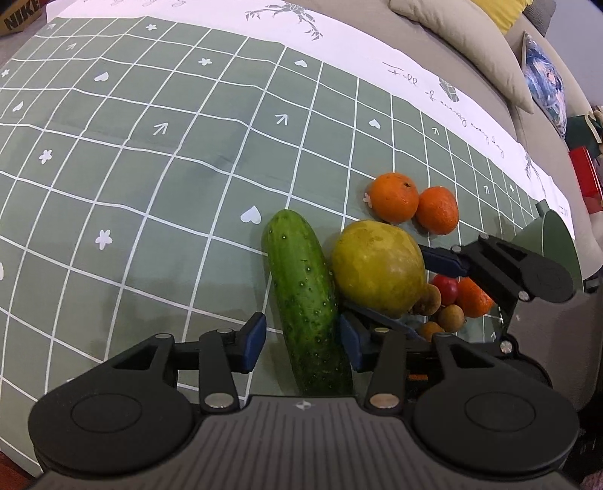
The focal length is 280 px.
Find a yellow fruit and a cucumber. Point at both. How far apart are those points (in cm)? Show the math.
Yellow fruit: pixel (377, 264), depth ≈ 15.8 cm
Cucumber: pixel (301, 286), depth ≈ 14.9 cm
Difference across the image ≈ 4.5 cm
Depth difference = 15.8 − 14.9 = 0.9 cm
Distance = √(difference across the image² + depth difference²) = √(4.5² + 0.9²) = 4.6 cm
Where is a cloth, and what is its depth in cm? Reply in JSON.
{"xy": [150, 169], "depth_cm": 17.6}
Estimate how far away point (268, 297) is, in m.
0.185
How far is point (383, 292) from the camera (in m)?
0.157
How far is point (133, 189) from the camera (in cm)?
16.8
